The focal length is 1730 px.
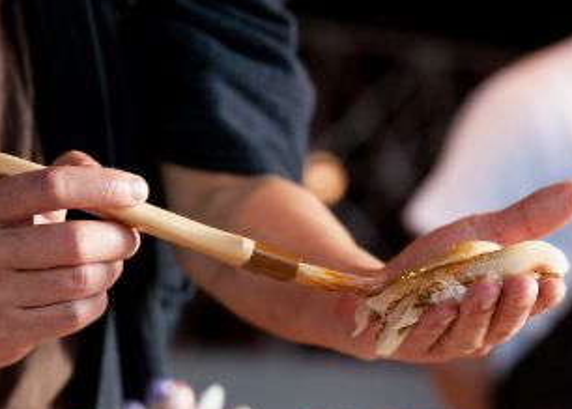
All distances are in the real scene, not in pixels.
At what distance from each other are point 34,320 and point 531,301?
0.35m

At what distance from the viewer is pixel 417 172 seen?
825 centimetres

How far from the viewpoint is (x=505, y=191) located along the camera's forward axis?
3014 mm

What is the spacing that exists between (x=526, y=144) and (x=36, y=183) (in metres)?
2.02

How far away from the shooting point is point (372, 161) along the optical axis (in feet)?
26.6

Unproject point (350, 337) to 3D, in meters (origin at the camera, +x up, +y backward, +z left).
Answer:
(-0.12, -1.50, -0.06)

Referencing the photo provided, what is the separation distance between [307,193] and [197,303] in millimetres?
5946

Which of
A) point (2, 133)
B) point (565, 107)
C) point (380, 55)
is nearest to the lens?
point (2, 133)

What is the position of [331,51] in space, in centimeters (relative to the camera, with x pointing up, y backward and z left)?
(70, -794, -21)

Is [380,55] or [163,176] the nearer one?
[163,176]

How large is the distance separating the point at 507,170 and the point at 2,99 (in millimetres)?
1522

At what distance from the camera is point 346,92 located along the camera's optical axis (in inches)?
316

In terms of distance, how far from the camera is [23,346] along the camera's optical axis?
1249 millimetres

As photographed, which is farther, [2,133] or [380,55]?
[380,55]

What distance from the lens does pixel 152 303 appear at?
1.75 metres

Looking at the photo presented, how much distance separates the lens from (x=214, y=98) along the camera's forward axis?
172 centimetres

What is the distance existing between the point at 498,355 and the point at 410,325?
5.70 ft

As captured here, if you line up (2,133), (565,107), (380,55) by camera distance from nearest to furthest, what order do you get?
(2,133)
(565,107)
(380,55)

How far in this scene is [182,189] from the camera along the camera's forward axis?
5.78 ft

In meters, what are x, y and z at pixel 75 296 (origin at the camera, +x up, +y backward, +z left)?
(-0.06, -1.17, 0.14)

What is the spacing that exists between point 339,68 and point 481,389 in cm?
506

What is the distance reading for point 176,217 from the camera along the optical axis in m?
1.12

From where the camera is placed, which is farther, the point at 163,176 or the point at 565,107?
the point at 565,107
